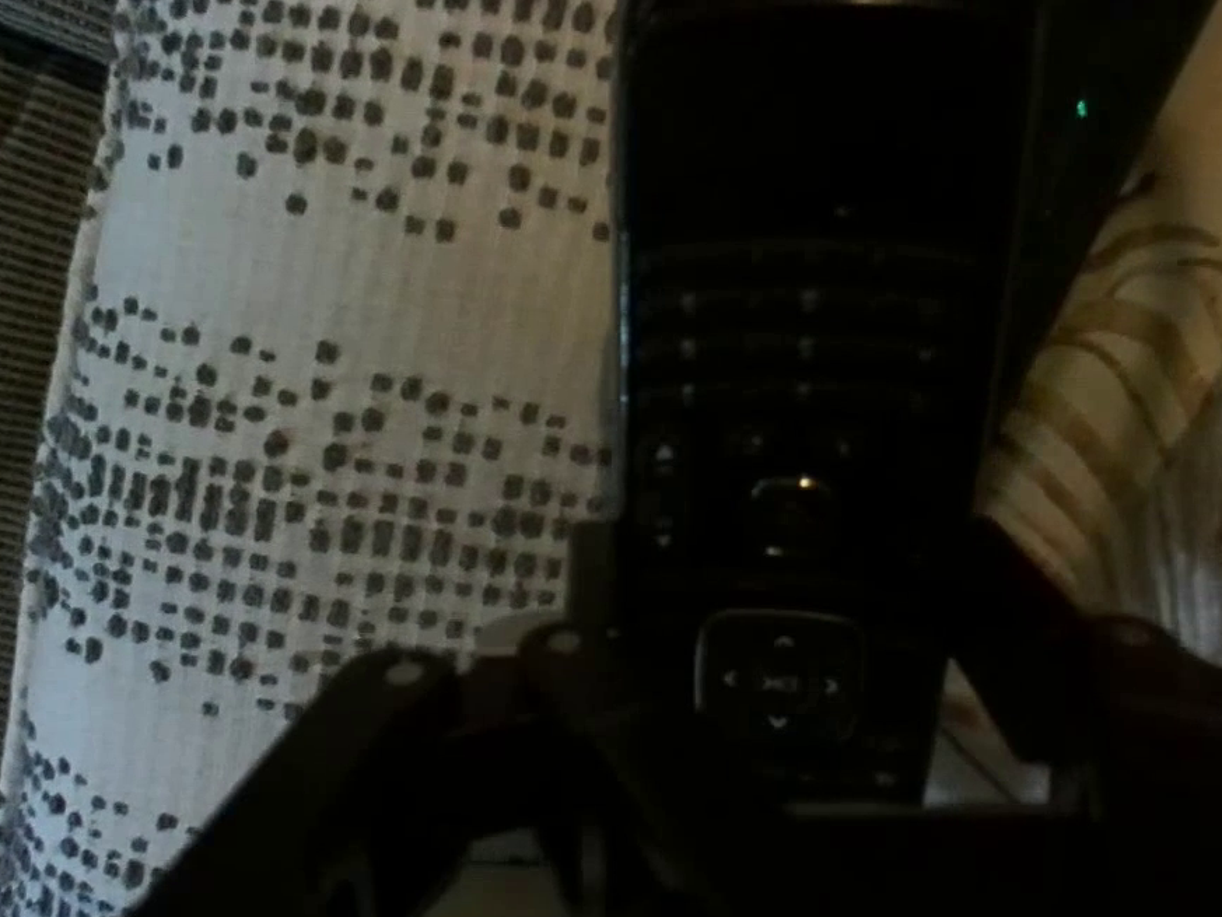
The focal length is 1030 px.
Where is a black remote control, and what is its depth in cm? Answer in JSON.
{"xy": [822, 101], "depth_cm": 13.5}
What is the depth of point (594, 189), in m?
0.22
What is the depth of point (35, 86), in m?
0.38
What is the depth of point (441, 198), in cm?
22.3
